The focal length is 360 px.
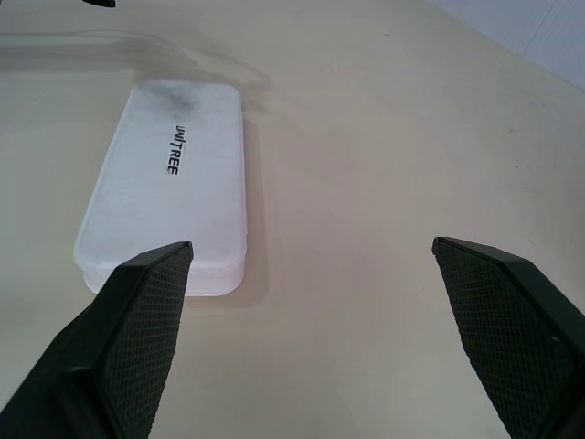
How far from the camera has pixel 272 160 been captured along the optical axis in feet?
0.861

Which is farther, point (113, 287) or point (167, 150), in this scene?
point (167, 150)

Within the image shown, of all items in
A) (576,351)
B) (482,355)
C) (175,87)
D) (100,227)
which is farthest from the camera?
(175,87)

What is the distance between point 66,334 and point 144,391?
0.020 m

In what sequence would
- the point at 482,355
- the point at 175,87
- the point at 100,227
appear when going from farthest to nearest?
1. the point at 175,87
2. the point at 100,227
3. the point at 482,355

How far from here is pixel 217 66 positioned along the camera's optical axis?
34.1 centimetres

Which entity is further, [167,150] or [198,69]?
[198,69]

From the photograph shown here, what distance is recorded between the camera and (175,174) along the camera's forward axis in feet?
0.671

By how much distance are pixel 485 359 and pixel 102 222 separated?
0.167 meters

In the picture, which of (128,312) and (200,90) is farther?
(200,90)

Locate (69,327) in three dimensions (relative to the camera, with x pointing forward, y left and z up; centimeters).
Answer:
(6.1, 3.7, -1.9)

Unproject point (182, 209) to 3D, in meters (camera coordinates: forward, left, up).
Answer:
(0.188, 0.055, 0.005)

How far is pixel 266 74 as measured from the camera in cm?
34.8

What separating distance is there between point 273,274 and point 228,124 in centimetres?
10.8

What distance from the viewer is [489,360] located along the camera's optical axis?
0.249ft

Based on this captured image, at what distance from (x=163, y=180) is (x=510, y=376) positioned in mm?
180

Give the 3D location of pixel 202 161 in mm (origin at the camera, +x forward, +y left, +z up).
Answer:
(214, 51, 34)

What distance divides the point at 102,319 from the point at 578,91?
62.8 centimetres

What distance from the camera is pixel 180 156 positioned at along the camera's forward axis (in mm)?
214

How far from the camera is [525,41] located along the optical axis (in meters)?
0.530

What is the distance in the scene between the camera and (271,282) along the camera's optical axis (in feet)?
0.643

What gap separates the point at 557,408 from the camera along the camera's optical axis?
5.8cm

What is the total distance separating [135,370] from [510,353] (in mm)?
71
